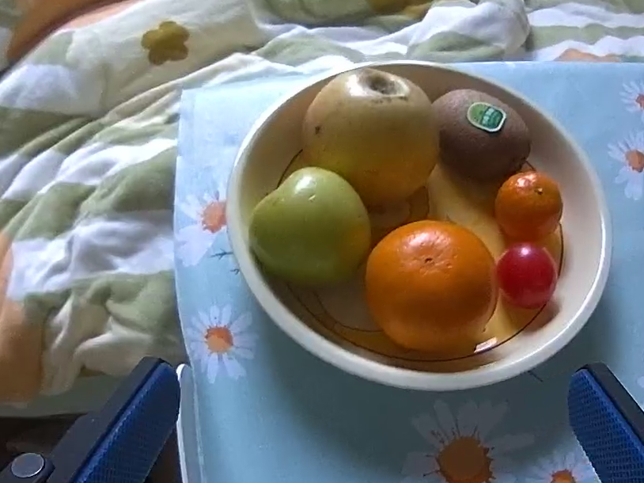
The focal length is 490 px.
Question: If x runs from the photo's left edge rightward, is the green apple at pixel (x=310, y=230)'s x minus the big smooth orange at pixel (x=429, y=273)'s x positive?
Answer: no

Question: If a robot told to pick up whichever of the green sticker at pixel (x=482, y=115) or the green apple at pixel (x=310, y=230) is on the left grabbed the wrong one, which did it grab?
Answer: the green sticker

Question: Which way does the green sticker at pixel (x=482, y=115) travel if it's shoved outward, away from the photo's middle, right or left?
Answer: right

